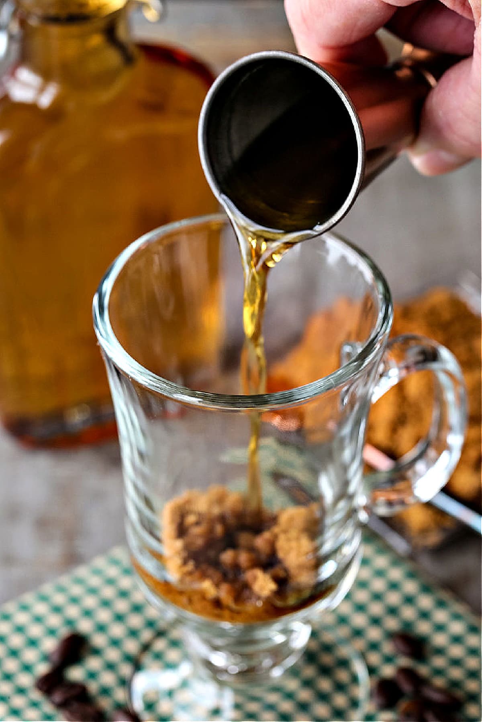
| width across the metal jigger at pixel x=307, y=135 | 0.04 metres |
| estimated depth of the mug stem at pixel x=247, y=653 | 0.42 metres |
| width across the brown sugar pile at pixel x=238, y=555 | 0.04 metres |
